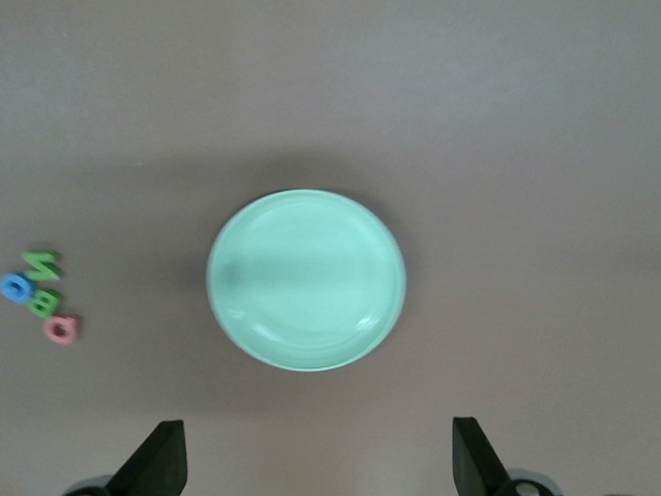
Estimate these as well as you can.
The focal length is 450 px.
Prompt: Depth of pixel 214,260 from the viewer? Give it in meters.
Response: 0.46 m.

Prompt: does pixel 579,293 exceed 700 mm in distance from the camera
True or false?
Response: False.

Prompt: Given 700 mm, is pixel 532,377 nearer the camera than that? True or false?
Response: True.

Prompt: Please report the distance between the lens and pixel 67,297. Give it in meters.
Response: 0.51 m.

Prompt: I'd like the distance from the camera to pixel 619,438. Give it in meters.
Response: 0.53 m.

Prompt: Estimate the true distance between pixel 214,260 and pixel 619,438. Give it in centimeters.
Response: 52 cm.

